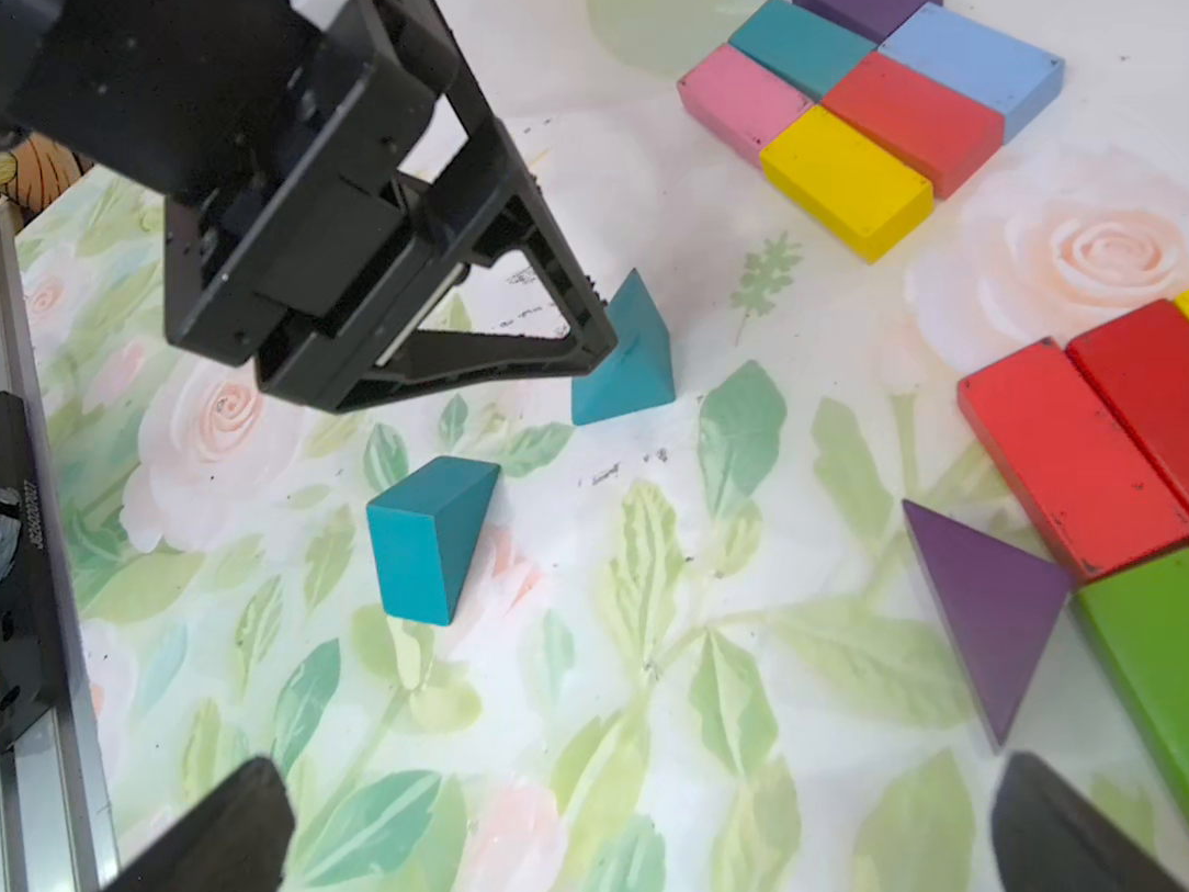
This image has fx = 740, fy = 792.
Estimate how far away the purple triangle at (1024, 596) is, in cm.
17.1
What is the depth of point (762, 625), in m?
0.220
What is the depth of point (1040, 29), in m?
0.282
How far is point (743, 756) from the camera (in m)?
0.207
